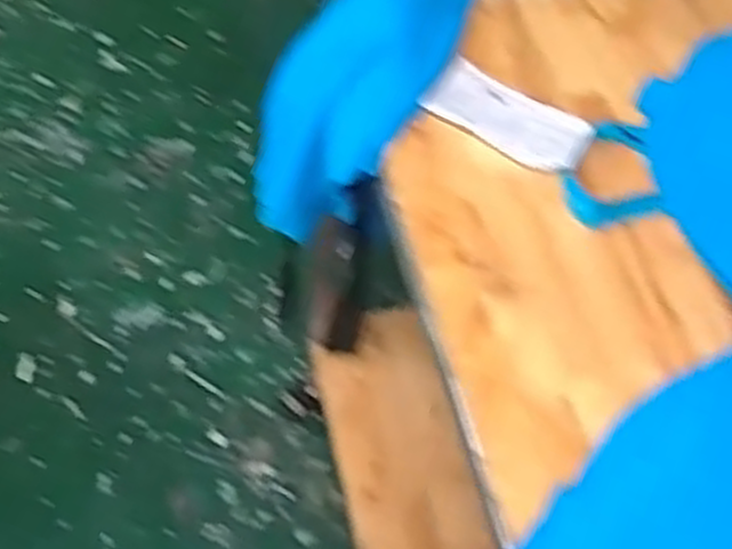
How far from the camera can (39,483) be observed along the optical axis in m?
1.385

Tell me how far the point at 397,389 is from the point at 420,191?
0.616m

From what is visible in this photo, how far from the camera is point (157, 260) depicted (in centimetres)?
161.3

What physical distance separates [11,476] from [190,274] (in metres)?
0.430

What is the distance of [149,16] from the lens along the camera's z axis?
6.374 feet

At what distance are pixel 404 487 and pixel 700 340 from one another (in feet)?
2.161

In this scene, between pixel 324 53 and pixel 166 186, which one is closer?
pixel 324 53

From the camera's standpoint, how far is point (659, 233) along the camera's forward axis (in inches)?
29.06

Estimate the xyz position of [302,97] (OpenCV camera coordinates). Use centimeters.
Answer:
(-5.9, -16.5, 81.2)

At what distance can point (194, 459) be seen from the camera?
4.692ft

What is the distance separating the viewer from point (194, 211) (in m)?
1.670

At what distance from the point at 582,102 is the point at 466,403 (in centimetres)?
32.3

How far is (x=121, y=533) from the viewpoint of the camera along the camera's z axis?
1.376 metres

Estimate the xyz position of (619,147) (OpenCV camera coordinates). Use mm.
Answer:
(224, -113, 781)

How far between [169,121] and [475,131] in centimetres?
115.4

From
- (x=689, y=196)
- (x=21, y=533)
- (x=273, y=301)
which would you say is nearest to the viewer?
(x=689, y=196)

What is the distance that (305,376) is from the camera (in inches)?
58.42

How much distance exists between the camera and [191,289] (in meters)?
1.593

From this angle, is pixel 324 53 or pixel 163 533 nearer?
pixel 324 53

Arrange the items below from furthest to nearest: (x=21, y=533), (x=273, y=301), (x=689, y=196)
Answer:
(x=273, y=301) > (x=21, y=533) > (x=689, y=196)

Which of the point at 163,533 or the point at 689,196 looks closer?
the point at 689,196

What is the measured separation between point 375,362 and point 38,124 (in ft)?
2.979

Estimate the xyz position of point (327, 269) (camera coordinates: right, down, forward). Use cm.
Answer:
(-5.6, -1.0, 129.4)
